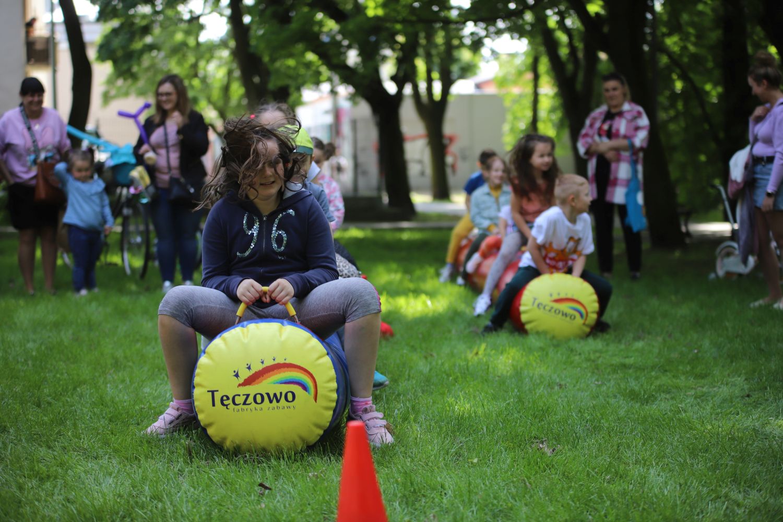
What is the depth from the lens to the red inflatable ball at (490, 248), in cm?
882.0
